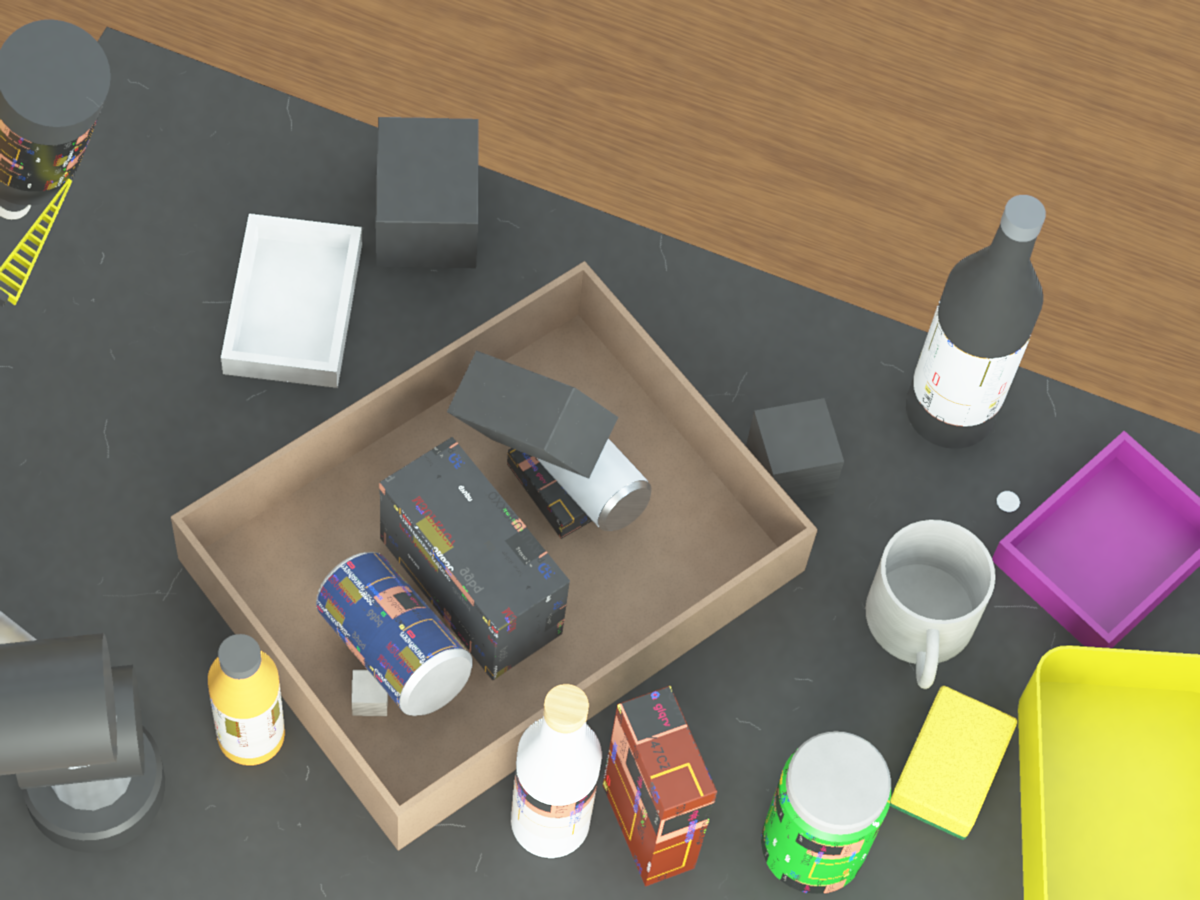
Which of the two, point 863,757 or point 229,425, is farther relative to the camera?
point 229,425

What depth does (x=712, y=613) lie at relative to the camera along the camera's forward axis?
2.04m

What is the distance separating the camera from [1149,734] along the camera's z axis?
2.07 metres

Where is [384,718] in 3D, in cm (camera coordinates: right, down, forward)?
(-16.6, 20.7, 203.4)

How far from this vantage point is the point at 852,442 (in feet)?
7.14

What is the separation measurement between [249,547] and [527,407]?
0.26 meters

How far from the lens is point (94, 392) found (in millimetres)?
2153

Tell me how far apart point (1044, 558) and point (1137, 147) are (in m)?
1.40

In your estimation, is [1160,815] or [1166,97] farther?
[1166,97]

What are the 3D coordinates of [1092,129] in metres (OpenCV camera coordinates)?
(0.638, -0.415, 3.412)

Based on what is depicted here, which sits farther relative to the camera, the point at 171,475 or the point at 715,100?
the point at 715,100

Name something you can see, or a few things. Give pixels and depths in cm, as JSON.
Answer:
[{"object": "block", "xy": [533, 414], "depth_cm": 201.6}, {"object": "bottle", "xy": [556, 776], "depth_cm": 185.9}]

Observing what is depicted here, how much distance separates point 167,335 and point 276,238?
0.13 metres

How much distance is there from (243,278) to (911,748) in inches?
26.30

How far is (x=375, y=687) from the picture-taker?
2.02 m

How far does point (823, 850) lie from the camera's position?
1902 mm

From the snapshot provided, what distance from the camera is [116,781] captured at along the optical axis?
6.333 feet

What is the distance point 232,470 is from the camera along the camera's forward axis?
2128mm
